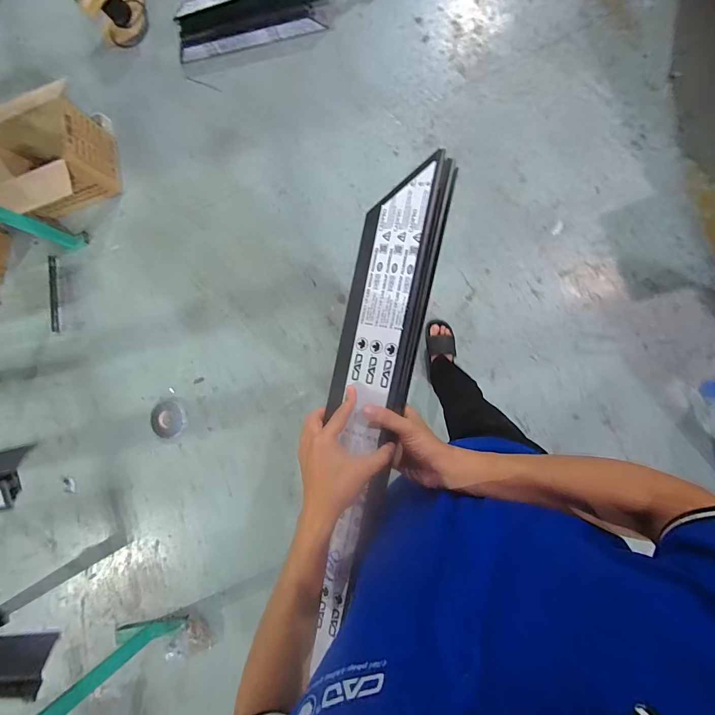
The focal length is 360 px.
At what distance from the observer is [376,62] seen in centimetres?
165.0

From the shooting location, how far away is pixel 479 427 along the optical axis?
2.463 feet

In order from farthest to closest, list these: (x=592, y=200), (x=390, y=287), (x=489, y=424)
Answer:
(x=592, y=200)
(x=489, y=424)
(x=390, y=287)

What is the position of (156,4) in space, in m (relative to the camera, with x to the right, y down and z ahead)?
(-1.055, -1.851, 1.880)

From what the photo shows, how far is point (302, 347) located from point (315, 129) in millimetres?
1048

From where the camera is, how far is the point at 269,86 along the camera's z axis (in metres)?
1.788

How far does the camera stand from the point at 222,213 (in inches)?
70.52

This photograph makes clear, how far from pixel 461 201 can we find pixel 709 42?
107.5 cm

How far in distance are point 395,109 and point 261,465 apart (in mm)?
1717

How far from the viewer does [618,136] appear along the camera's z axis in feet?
4.494

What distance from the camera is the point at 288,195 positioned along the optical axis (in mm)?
1688

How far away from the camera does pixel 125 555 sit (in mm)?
1828

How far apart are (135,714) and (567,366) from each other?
2.529 metres

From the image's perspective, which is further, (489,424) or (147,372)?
(147,372)

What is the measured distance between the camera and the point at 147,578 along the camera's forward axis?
176.4 centimetres

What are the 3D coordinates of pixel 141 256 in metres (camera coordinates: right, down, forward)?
(-1.103, -0.518, 1.836)

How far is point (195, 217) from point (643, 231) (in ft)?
6.433

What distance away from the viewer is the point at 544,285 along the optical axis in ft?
4.623

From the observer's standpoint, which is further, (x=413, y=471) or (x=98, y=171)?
(x=98, y=171)

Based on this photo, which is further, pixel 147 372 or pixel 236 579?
pixel 147 372

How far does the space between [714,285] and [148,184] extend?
2.544m

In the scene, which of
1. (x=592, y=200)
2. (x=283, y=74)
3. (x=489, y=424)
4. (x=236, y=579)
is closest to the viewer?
(x=489, y=424)

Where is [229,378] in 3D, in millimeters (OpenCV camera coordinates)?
(-615, 99, 1726)
